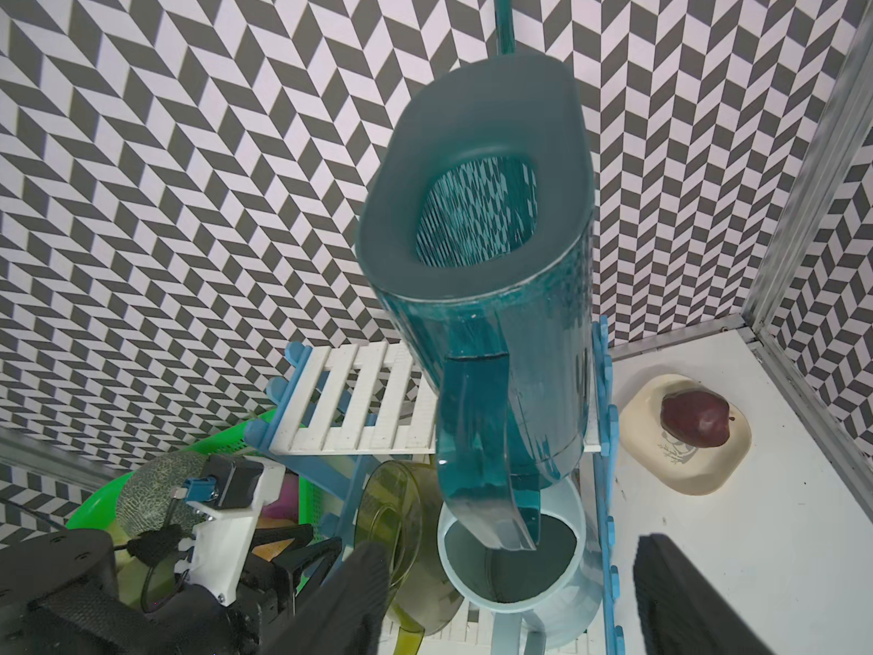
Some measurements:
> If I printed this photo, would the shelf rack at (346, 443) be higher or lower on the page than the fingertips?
higher
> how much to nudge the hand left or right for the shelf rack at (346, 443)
left by 10 cm
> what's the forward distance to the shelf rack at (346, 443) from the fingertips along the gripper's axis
16 cm
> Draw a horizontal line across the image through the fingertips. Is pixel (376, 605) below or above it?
below
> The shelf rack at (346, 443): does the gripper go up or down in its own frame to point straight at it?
down
